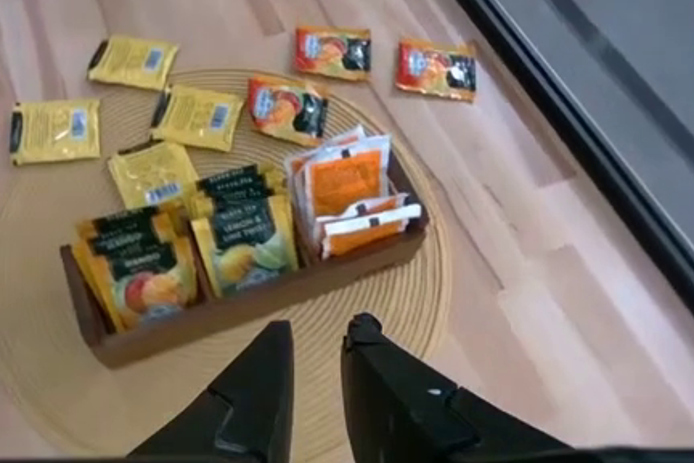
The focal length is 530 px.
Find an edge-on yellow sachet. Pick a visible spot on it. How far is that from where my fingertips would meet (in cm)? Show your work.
Where the fingertips would meet: at (327, 349), depth ≈ 10.9 cm
Edge-on yellow sachet: at (57, 134), depth ≈ 45.3 cm
Ahead = object depth - fingertip depth = 45.3 - 10.9 = 34.4 cm
Right of the fingertips ≈ -20.0 cm
Down from the fingertips ≈ -12.7 cm
Straight-line distance = √(ahead² + right² + down²) = √(34.4² + (-20.0)² + (-12.7)²) = 41.8 cm
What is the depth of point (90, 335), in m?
0.33
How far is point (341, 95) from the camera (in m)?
0.48
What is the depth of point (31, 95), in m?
0.48
